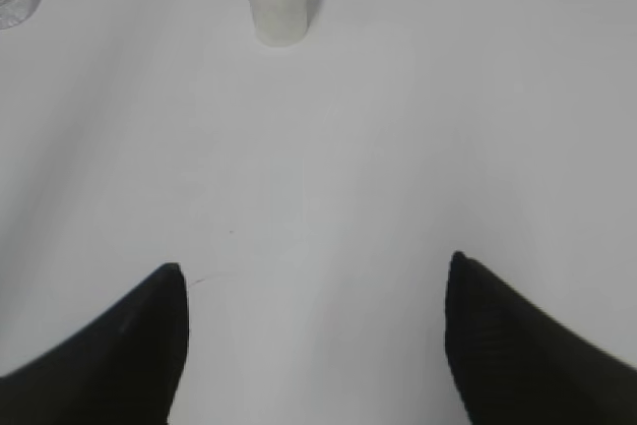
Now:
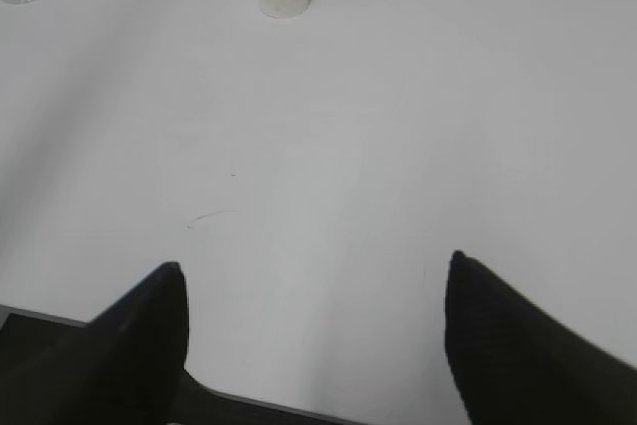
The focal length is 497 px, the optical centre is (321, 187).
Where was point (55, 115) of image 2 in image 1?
[45, 163]
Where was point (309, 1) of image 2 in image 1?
[308, 26]
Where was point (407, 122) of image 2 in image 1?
[411, 170]
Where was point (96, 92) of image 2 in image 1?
[86, 135]
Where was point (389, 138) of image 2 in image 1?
[392, 190]
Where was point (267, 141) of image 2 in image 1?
[266, 193]
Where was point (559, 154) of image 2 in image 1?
[568, 208]
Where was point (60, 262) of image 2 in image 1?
[57, 334]
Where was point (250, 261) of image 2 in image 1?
[250, 333]
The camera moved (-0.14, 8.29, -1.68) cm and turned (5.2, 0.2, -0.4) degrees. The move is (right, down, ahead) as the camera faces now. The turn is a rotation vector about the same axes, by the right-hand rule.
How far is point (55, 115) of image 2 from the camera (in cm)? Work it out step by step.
In image 1: (45, 163)
Lens distortion: small
Corrected for the turn = (45, 163) rotated by (-5.2, -0.2, 0.4) degrees = (43, 206)
Parallax in y = 206 - 115 = 91 px
Pixels from centre = 206 - 187 = 19 px
Depth = (focal length × move down - pixels from centre × move ahead) / parallax = (497 × 8.29 - 19 × (-1.68)) / 91 = (4120.13 - (-31.92)) / 91 = 4152.05 / 91 = 45.6 cm
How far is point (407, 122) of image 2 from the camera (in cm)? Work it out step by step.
In image 1: (411, 170)
Lens distortion: small
Corrected for the turn = (411, 170) rotated by (-5.2, -0.2, 0.4) degrees = (409, 216)
Parallax in y = 216 - 122 = 94 px
Pixels from centre = 216 - 187 = 29 px
Depth = (focal length × move down - pixels from centre × move ahead) / parallax = (497 × 8.29 - 29 × (-1.68)) / 94 = (4120.13 - (-48.72)) / 94 = 4168.85 / 94 = 44.3 cm
